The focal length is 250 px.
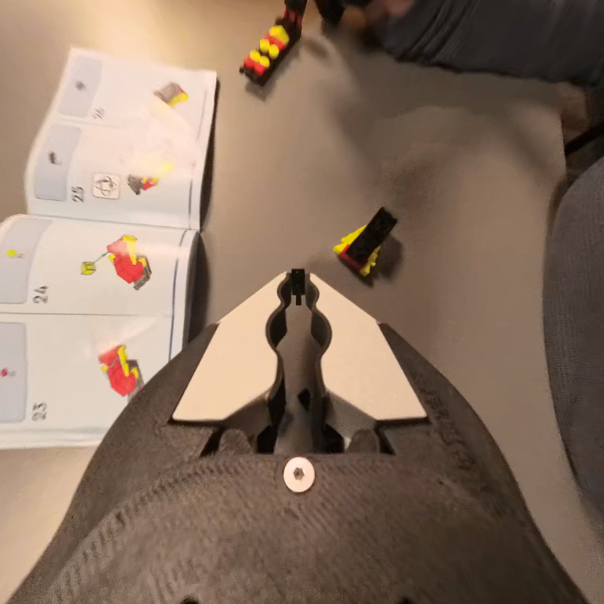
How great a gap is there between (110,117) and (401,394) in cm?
24.7

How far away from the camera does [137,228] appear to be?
0.528 feet

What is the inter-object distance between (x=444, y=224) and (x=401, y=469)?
0.217 meters

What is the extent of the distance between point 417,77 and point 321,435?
322mm

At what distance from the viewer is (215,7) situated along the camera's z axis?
214 millimetres

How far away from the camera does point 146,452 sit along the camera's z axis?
0.057 m

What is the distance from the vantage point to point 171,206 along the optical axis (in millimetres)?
171

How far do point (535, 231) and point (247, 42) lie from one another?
30.2 centimetres

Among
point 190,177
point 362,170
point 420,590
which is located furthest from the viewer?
point 362,170

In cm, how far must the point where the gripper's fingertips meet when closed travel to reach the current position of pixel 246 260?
5.2

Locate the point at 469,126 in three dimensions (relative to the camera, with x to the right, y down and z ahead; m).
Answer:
(0.158, -0.166, 0.239)

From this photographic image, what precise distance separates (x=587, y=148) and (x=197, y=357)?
80.80 inches

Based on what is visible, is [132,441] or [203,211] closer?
[132,441]

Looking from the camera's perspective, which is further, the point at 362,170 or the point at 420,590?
the point at 362,170

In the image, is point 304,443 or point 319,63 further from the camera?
point 319,63

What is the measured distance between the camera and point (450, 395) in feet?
0.230

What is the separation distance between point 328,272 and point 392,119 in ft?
0.514

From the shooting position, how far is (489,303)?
0.210m

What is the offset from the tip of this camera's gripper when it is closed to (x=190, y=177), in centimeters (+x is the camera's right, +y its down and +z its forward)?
(-7.7, -7.0, 2.3)

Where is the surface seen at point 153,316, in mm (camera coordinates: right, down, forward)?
(-86, 8, 147)

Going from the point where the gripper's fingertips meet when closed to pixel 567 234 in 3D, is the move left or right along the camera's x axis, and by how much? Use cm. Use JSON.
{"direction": "right", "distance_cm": 21.7}

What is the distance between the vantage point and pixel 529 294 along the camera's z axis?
0.717 feet

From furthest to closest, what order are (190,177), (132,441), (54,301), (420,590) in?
1. (190,177)
2. (54,301)
3. (132,441)
4. (420,590)

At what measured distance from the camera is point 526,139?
249 millimetres

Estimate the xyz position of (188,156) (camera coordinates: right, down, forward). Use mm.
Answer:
(-80, -103, 179)

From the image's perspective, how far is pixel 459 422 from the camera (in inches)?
2.50

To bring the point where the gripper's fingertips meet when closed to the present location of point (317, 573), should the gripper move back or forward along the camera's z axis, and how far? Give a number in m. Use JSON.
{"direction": "back", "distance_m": 0.113}
